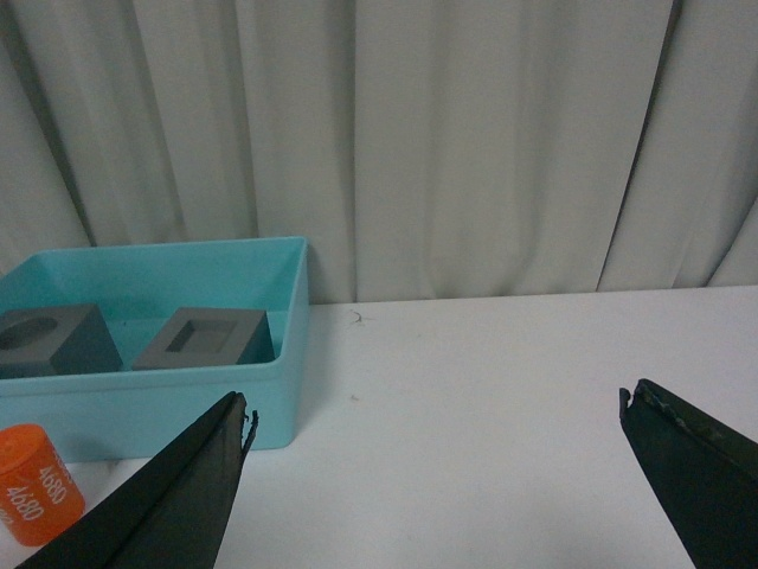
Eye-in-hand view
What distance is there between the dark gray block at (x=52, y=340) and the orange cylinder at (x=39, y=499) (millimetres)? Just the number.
150
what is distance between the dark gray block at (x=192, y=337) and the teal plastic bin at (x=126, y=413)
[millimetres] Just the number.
92
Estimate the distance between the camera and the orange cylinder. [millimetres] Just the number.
327
